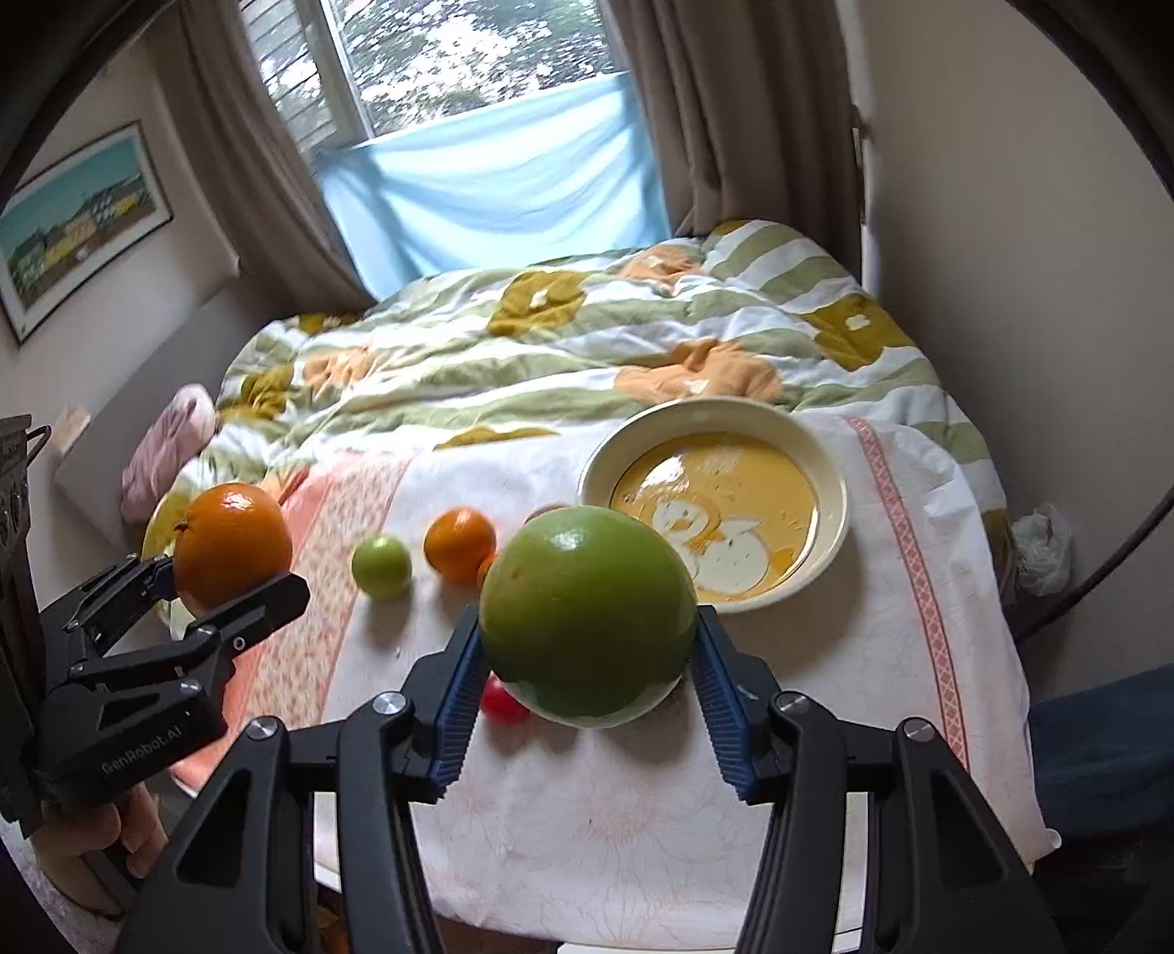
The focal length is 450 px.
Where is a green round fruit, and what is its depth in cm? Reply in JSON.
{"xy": [588, 604], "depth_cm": 8.9}
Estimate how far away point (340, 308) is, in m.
1.388
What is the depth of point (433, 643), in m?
0.314
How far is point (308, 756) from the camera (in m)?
0.062
